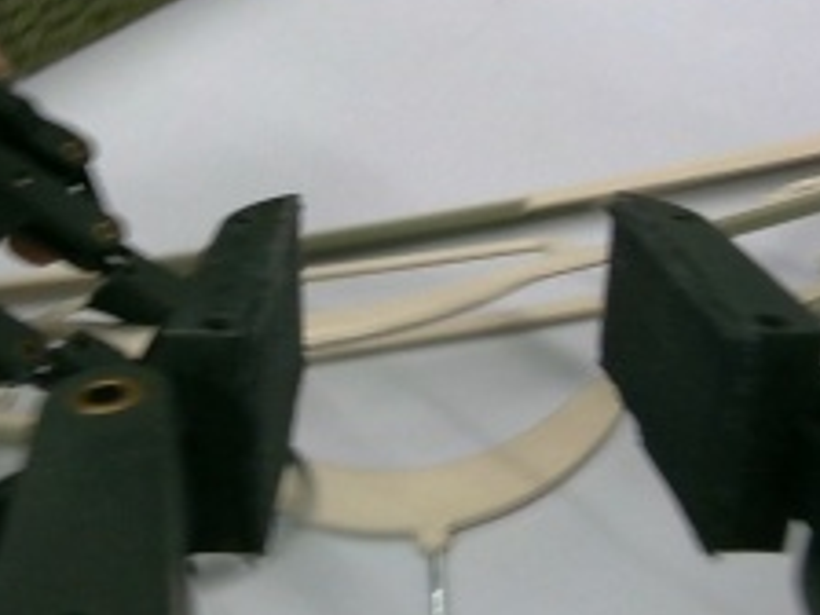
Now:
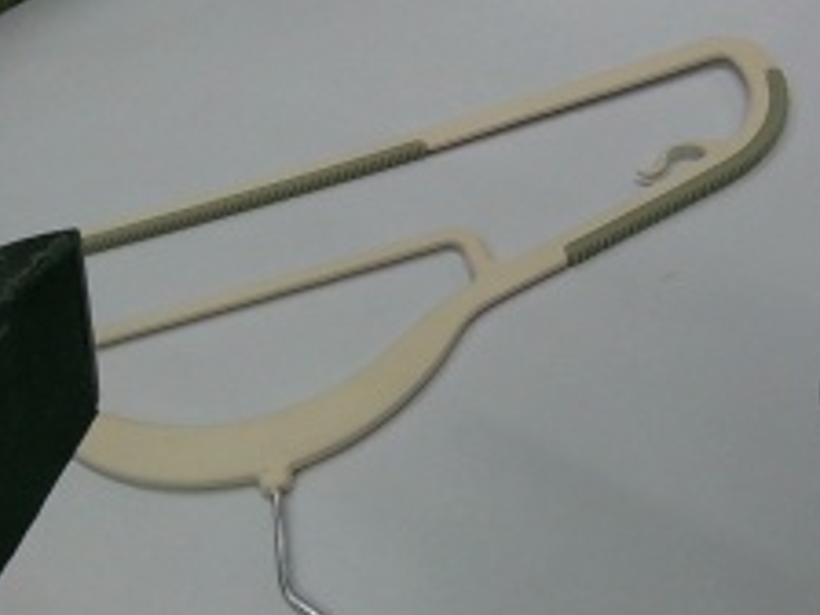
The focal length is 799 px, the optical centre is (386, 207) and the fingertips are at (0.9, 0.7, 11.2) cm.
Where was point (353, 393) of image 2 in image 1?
[511, 457]
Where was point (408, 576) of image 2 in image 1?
out of view
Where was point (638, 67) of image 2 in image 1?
out of view
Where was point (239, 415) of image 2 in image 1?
[397, 463]
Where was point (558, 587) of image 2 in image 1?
out of view
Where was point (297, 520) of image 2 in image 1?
[453, 581]
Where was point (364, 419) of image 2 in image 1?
[524, 487]
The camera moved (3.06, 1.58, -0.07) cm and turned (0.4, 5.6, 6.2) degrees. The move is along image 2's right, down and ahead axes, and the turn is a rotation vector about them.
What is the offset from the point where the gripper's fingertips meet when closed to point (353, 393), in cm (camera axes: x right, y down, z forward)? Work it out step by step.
In image 1: (511, 457)
Lens distortion: small
Corrected for the turn = (511, 457) rotated by (-0.4, -5.6, -6.2) degrees = (458, 449)
Shift in x = 458 - 353 = 105 px
Pixels from centre = 458 - 386 = 72 px
Depth = (focal length · move right - pixels from centre · move ahead) / shift = (799 · 3.06 - 72 · (-0.07)) / 105 = (2444.94 - (-5.04)) / 105 = 2449.98 / 105 = 23.3 cm
Right of the camera = (x - centre x) · depth / focal length = (353 - 386) · 23.3 / 799 = -1.0 cm
Down from the camera = (y - centre y) · depth / focal length = (393 - 207) · 23.3 / 799 = 5.4 cm
From the fingertips = (right, down, depth) - fingertips = (-1.0, 5.4, 23.3) - (0.9, 0.7, 11.2) = (-1.9, 4.7, 12.1) cm
Would closing now pinch that exact spot? no
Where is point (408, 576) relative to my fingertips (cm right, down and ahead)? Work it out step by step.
In image 1: out of view, so can't triangulate
Depth by eye ≈ 18.6 cm
Right of the camera = (x - centre x) · depth / focal length = (408 - 386) · 18.6 / 799 = 0.5 cm
Down from the camera = (y - centre y) · depth / focal length = (576 - 207) · 18.6 / 799 = 8.6 cm
From the fingertips = (right, down, depth) - fingertips = (0.5, 8.6, 18.6) - (0.9, 0.7, 11.2) = (-0.4, 7.9, 7.4) cm
Would closing now pinch that exact spot? no
